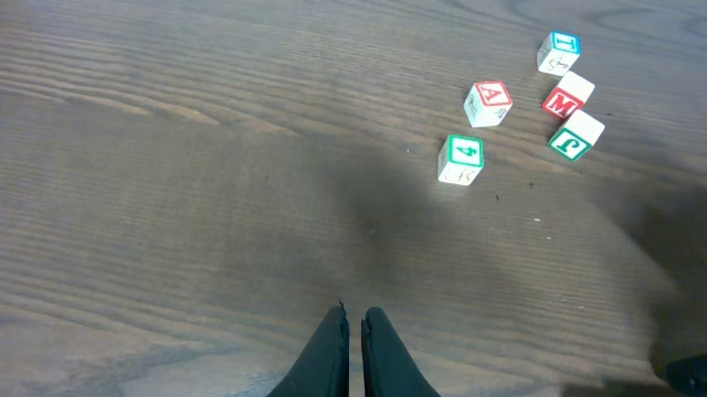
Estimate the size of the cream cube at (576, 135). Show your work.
Actual span ≈ 4.2 cm
Opposite edges: (562, 154), (592, 117)
Span in pixels = sqrt((592 - 562)^2 + (154 - 117)^2) = 48 px
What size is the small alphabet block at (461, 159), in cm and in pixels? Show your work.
Actual span ≈ 4.0 cm
Opposite edges: (457, 183), (465, 137)
Span in pixels = sqrt((465 - 457)^2 + (183 - 137)^2) = 47 px
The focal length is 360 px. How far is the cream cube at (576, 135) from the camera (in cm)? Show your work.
Depth = focal length * actual span / span in pixels = 360 * 4.2 / 48 = 31.5 cm
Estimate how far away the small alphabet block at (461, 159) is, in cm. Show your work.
Depth = focal length * actual span / span in pixels = 360 * 4.0 / 47 = 30.6 cm
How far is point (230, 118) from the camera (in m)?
0.329
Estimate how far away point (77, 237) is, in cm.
26.7
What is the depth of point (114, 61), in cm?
34.7
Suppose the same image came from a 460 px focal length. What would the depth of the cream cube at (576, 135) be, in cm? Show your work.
Depth = focal length * actual span / span in pixels = 460 * 4.2 / 48 = 40.2 cm
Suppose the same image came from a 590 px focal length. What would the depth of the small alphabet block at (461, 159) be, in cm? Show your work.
Depth = focal length * actual span / span in pixels = 590 * 4.0 / 47 = 50.2 cm
